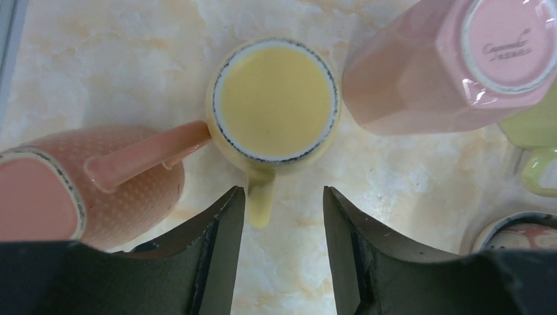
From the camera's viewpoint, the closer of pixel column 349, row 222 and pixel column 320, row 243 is pixel column 349, row 222.
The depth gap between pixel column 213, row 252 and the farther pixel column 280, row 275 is 15 cm.
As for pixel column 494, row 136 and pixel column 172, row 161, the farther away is pixel column 494, row 136.
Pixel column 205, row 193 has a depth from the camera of 23 cm.
